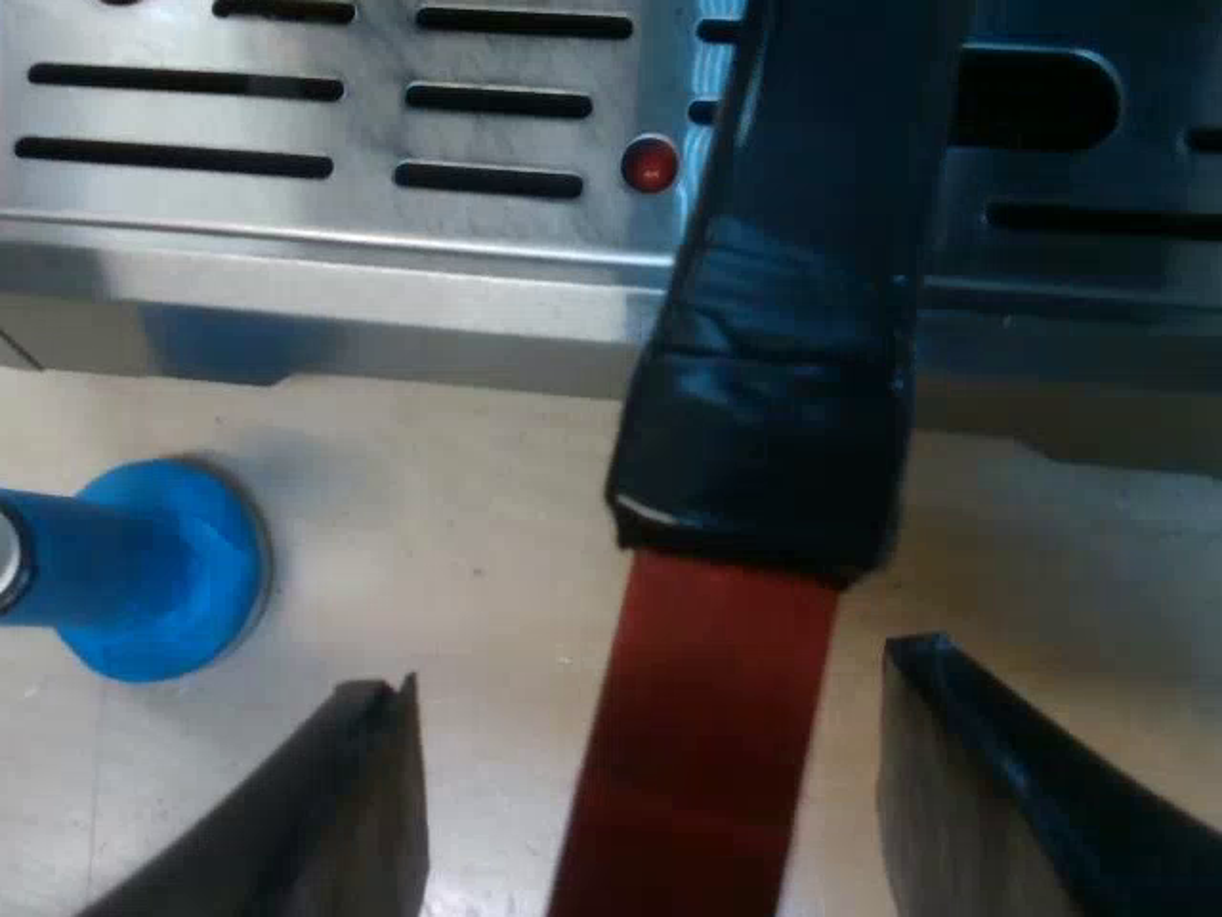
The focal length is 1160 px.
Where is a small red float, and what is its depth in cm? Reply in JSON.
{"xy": [650, 163], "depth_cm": 21.9}
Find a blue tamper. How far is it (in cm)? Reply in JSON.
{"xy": [144, 564], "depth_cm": 24.3}
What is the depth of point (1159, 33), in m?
0.210
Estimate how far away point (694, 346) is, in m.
0.106
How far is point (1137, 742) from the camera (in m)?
0.250
